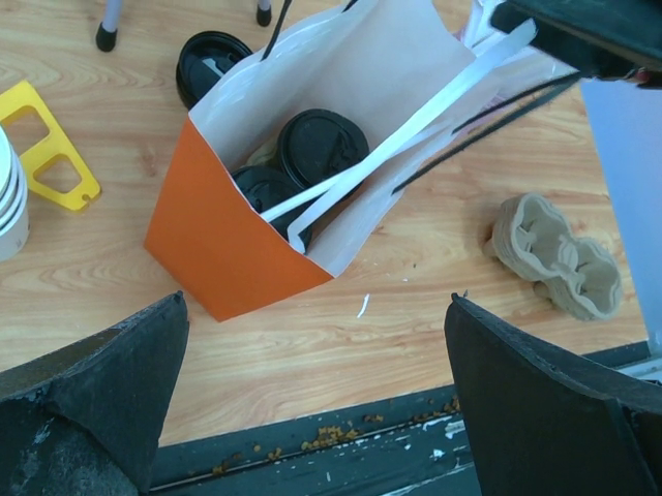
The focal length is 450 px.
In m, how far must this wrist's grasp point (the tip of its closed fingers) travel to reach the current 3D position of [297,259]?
0.085

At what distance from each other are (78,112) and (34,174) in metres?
0.083

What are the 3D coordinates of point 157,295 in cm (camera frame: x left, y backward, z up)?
(17.3, -44.0, -4.7)

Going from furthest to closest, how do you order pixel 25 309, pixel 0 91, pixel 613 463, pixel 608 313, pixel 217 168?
1. pixel 608 313
2. pixel 0 91
3. pixel 25 309
4. pixel 217 168
5. pixel 613 463

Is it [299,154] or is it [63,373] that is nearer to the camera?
[63,373]

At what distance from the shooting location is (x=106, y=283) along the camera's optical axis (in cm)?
42.2

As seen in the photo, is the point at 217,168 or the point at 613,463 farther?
the point at 217,168

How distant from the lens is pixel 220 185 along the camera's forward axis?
0.755 feet

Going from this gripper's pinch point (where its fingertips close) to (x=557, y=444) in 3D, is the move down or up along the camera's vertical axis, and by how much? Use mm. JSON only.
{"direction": "down", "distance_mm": 17}

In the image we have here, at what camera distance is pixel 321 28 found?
0.941ft

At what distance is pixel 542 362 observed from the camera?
9.2 centimetres

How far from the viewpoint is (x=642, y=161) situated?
807 millimetres

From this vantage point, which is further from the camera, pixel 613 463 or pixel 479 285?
pixel 479 285

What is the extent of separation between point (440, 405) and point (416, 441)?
2.38 inches

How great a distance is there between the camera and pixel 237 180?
35.4 centimetres

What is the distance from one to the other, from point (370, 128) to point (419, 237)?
8.75 inches

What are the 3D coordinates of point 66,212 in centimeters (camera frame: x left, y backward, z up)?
(25.4, -42.1, 3.4)

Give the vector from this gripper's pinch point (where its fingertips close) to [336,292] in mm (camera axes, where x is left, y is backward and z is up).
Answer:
(-11, -379, -34)

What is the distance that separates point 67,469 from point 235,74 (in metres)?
0.211

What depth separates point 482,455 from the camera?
0.379ft

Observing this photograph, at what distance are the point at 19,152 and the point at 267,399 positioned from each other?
0.342m

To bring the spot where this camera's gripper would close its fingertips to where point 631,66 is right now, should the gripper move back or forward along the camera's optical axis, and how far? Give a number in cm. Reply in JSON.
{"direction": "forward", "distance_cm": 9.4}

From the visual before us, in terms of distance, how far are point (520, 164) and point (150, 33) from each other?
57.1 centimetres

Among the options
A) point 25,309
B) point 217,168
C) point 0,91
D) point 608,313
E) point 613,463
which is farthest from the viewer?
point 608,313

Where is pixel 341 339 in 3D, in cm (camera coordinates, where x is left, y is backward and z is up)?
(-1.2, -51.7, -10.6)

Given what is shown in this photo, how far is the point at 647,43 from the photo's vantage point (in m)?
0.187

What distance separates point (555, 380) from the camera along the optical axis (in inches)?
3.24
